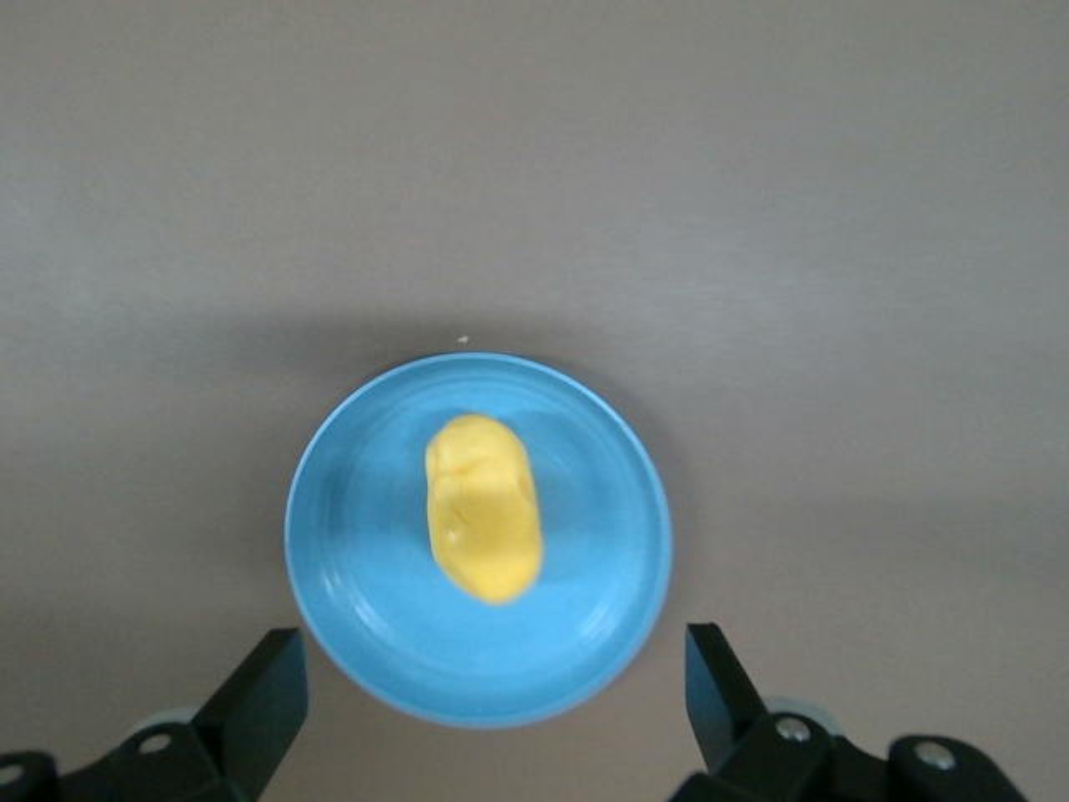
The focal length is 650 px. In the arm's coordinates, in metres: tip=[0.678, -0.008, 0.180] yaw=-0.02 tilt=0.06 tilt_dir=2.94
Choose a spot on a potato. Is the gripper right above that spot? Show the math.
Potato: at (483, 508)
Where the gripper would land: (531, 491)
Gap right in the image ≈ -0.022 m
Gap up in the image ≈ -0.005 m
Image right, in the arm's axes = (cos(yaw), sin(yaw)) = (cos(-0.02), sin(-0.02)) = (1.000, -0.020)
Image up, in the arm's axes = (-sin(yaw), cos(yaw)) = (0.020, 1.000)
Move = gap right × image right + gap up × image up = -0.022 × (1.000, -0.020) + (-0.005) × (0.020, 1.000) = (-0.022, -0.005) m
New position = tip + move = (0.678, -0.008) + (-0.022, -0.005) = (0.656, -0.013) m
Length of the move = √((-0.022)² + (-0.005)²) = 0.023 m
Lined up (within 0.02 m)? 0.023 ≥ 0.02, so no
